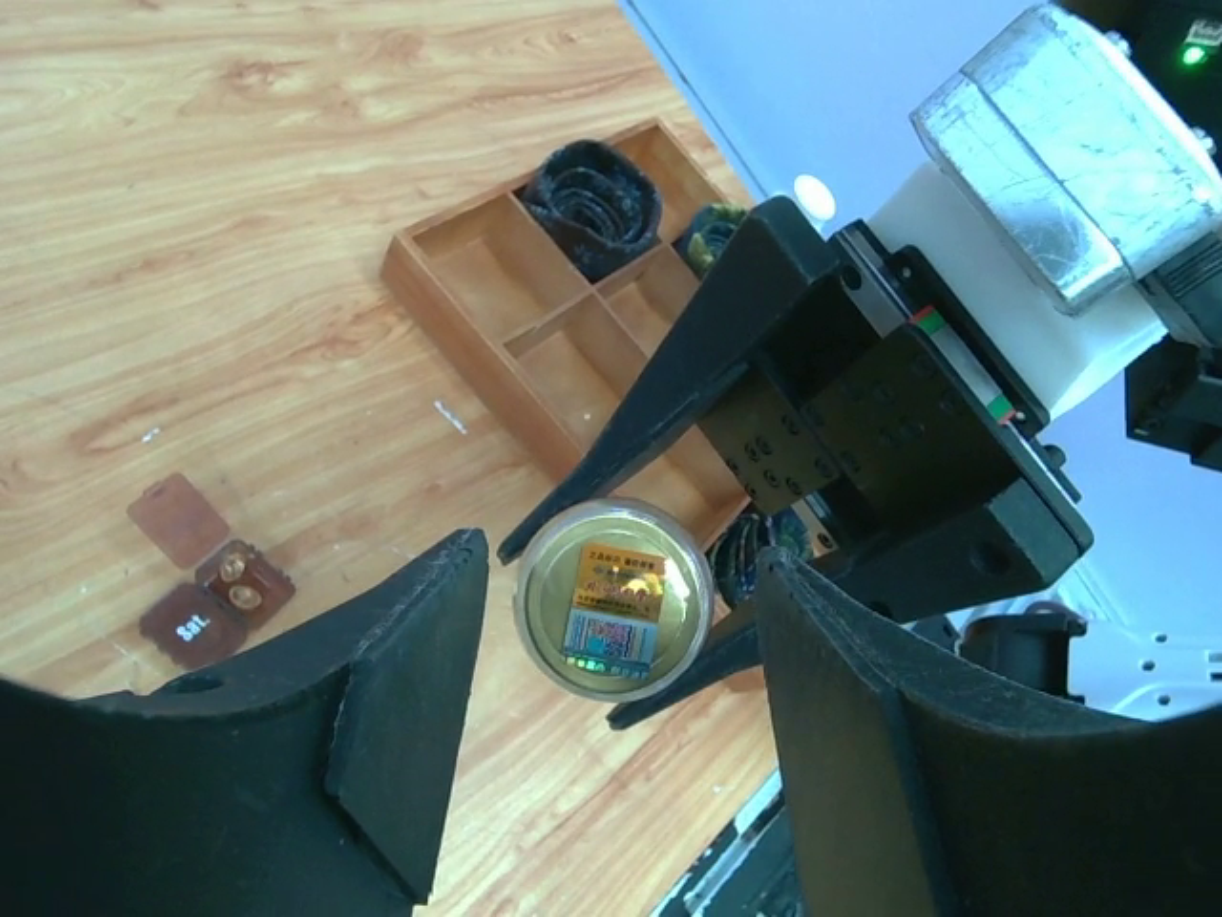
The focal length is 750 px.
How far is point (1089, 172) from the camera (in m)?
0.10
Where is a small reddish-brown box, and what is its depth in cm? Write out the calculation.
Location: (235, 574)
Edge pixels: (216, 557), (277, 608)
Span in the image = √((277 − 216)² + (608 − 557)²) = 80 px
Physical span ≈ 3.7 cm
Depth = focal length × physical span ÷ span in the image = 750 × 3.7 ÷ 80 = 34.7 cm
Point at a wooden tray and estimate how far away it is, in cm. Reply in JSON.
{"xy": [548, 344], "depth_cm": 50.4}
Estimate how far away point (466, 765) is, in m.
0.38
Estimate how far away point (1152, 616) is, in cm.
69.3
